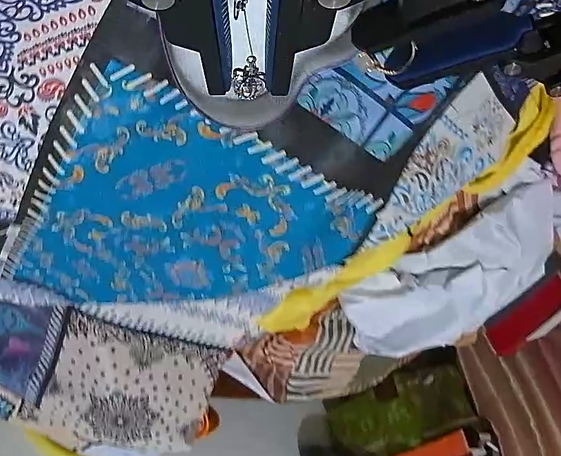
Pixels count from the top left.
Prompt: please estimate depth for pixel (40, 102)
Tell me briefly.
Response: About 0.20 meters.

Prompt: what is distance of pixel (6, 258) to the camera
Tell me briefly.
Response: It's roughly 0.31 meters from the lens.

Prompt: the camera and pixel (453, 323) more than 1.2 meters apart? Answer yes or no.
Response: no

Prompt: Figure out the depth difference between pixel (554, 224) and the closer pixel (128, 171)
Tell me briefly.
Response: Around 0.44 meters deeper.

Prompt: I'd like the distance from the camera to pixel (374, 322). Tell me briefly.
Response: Pixel (374, 322) sits about 0.86 meters away.

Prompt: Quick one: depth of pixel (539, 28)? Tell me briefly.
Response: That's 0.12 meters.

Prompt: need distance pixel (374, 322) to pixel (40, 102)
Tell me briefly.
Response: I'd say 0.78 meters.

